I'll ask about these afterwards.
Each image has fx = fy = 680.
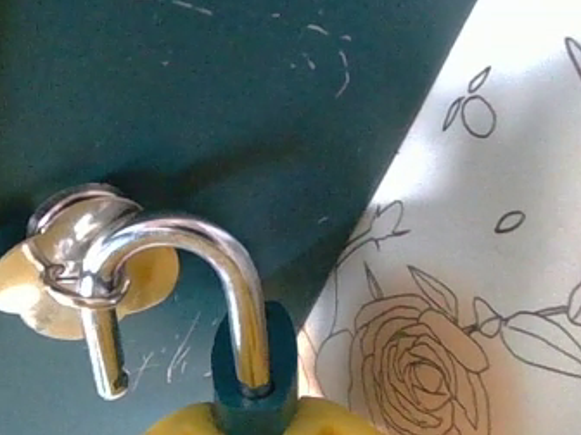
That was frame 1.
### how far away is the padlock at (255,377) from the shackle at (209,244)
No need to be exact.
Best guess: 19 millimetres.

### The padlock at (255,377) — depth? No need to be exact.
Its depth is about 81 millimetres.

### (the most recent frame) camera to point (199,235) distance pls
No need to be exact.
Roughly 72 millimetres from the viewpoint.

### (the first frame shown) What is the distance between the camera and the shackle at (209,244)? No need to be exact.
Close to 72 millimetres.

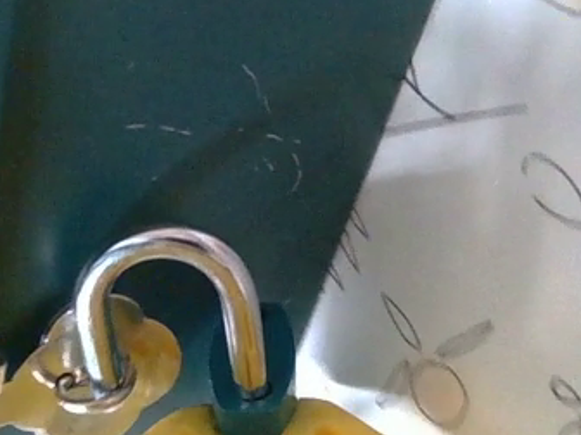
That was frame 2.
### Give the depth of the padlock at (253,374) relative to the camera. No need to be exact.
It's about 79 millimetres away.

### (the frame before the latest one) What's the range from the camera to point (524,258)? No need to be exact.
The camera is 80 millimetres from point (524,258).

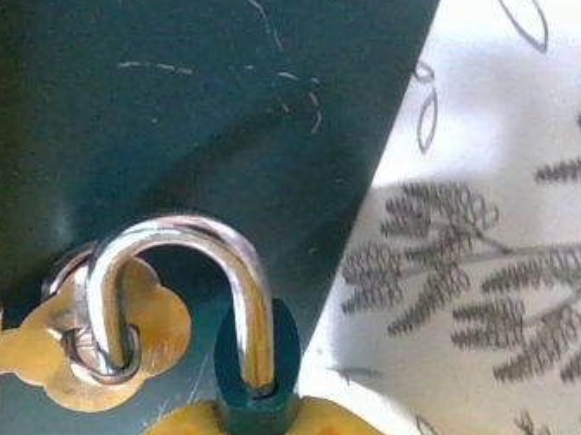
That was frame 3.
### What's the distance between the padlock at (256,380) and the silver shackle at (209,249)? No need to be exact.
I'd say 19 millimetres.

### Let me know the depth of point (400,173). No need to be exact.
98 millimetres or so.

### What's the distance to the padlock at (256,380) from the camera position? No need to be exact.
Maybe 81 millimetres.

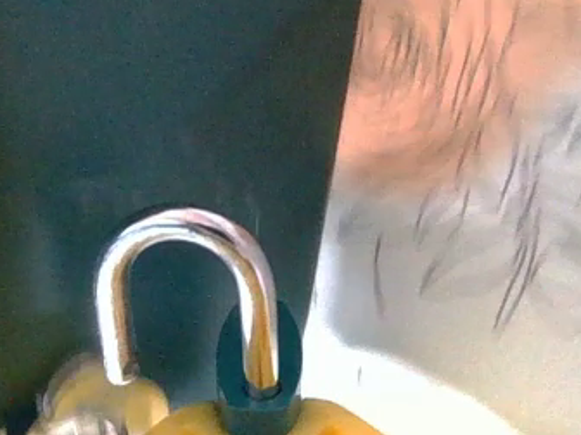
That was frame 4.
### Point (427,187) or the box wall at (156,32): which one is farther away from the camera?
That's point (427,187).

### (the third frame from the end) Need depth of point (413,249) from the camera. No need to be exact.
It's about 99 millimetres away.

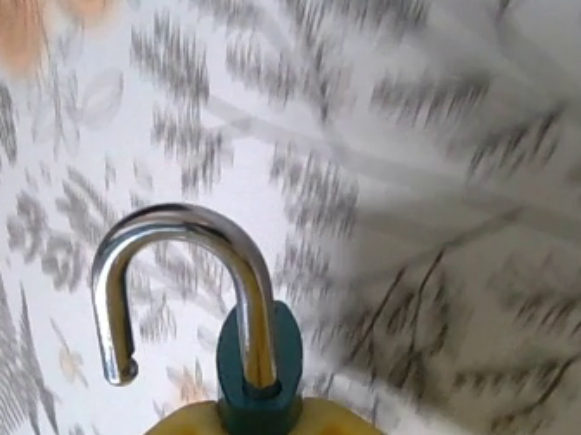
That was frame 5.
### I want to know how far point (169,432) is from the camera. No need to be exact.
About 82 millimetres from the camera.

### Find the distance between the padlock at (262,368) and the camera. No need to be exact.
About 84 millimetres from the camera.

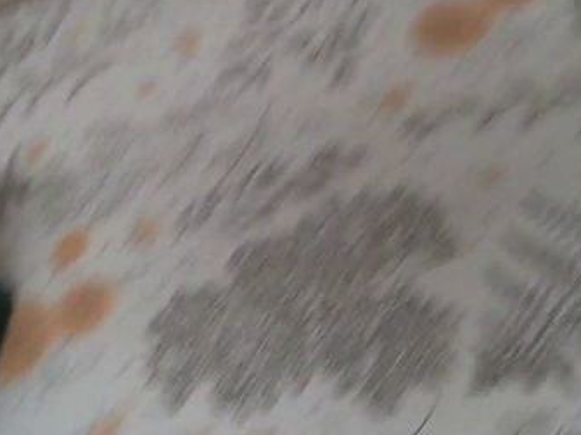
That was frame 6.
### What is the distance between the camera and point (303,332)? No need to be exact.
Its depth is about 304 millimetres.

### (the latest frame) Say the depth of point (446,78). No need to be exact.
I'd estimate 346 millimetres.

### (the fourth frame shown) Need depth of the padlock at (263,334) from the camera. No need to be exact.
Approximately 80 millimetres.

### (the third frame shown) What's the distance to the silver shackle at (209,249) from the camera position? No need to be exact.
It's about 71 millimetres away.

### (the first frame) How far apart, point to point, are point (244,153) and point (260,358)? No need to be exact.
That's roughly 25 millimetres.

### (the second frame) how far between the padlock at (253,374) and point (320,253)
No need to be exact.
Close to 29 millimetres.

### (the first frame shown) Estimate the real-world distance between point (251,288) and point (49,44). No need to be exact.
About 34 millimetres apart.

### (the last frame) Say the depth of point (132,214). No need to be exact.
362 millimetres.

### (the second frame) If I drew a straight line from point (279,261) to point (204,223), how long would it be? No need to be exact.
I'd say 18 millimetres.

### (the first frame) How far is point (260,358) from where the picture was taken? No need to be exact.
I'd estimate 81 millimetres.

